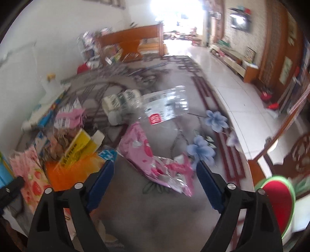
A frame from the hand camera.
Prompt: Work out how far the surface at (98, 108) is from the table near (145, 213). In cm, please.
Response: 29.7 cm.

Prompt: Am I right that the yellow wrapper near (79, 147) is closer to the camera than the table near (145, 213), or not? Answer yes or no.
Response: No.

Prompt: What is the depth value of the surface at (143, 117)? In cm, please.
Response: 23.2 cm.

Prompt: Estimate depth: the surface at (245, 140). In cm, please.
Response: 99.6 cm.

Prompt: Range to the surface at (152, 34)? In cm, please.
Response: 49.1 cm.

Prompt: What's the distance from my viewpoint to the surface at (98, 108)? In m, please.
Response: 0.316 m.

